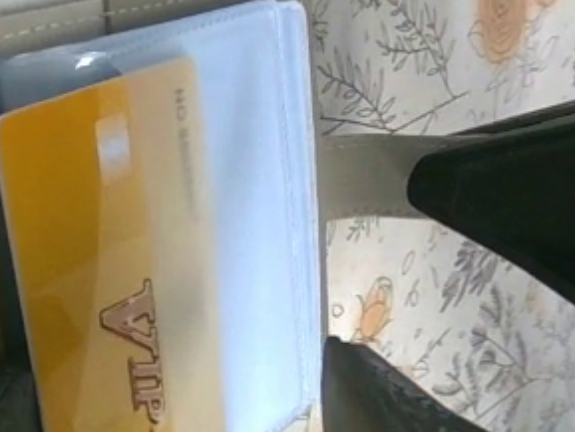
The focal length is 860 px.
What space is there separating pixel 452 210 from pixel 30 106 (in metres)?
0.111

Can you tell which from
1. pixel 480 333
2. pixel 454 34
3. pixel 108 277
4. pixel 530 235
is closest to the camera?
pixel 108 277

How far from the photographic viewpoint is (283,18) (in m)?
0.169

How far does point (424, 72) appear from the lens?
25.4cm

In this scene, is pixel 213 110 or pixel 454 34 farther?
pixel 454 34

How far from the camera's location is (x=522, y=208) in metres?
0.192

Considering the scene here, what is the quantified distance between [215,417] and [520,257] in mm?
76

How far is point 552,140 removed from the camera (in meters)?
0.185

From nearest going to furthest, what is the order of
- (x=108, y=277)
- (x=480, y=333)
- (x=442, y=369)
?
1. (x=108, y=277)
2. (x=442, y=369)
3. (x=480, y=333)

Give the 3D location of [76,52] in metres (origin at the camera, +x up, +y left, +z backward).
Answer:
(0.026, 0.034, -0.135)

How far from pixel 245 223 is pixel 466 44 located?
13.4cm

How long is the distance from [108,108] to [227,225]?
1.63 inches

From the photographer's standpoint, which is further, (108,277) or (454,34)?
(454,34)

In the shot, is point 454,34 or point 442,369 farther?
point 442,369

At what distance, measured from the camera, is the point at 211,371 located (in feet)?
0.556

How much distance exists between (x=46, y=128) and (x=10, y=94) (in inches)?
0.61

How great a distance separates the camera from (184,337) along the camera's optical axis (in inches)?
6.30

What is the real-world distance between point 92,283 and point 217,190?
0.035m

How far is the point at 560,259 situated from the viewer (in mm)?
192

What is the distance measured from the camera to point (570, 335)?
1.362 feet

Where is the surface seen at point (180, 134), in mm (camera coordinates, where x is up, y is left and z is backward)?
(14, 19, -148)

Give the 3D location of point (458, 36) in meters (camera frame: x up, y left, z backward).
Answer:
(0.054, -0.051, -0.270)

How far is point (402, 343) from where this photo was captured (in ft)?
0.888
